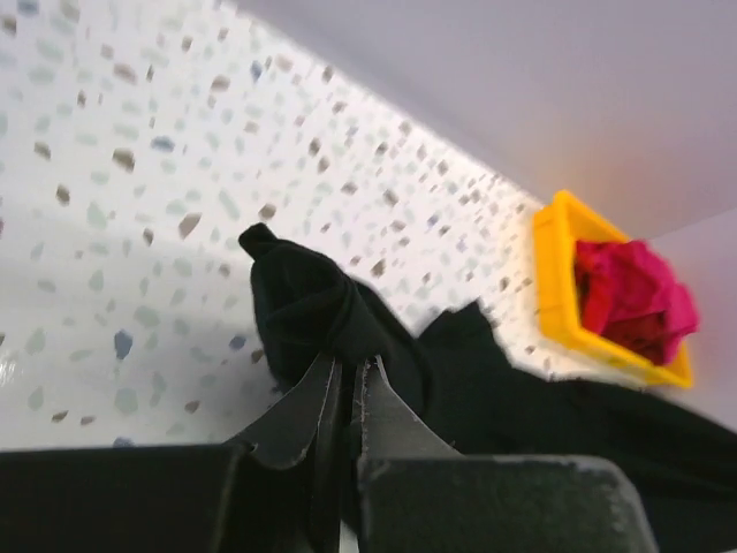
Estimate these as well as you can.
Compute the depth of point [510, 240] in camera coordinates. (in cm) I'd say 69.4 cm.
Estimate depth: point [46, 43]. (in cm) I'd estimate 36.7 cm.
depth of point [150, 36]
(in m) Roughly 0.427 m from the viewpoint.
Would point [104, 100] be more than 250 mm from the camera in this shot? yep
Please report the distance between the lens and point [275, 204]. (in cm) Approximately 45.4 cm.
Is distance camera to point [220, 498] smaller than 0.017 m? nope
